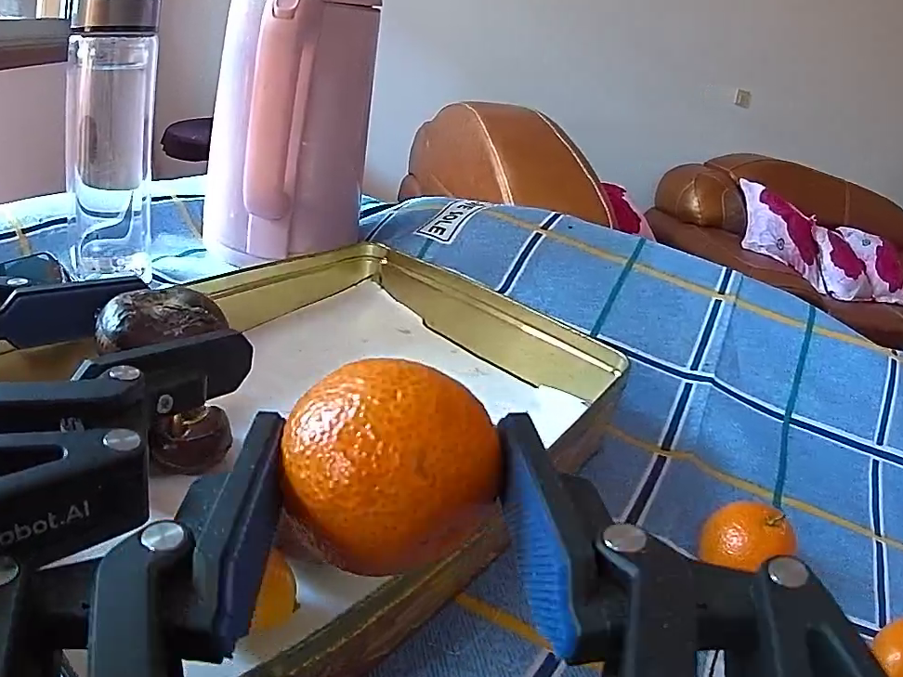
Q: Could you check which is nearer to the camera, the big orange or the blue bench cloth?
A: The big orange.
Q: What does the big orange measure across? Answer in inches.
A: Approx. 1.6 inches.
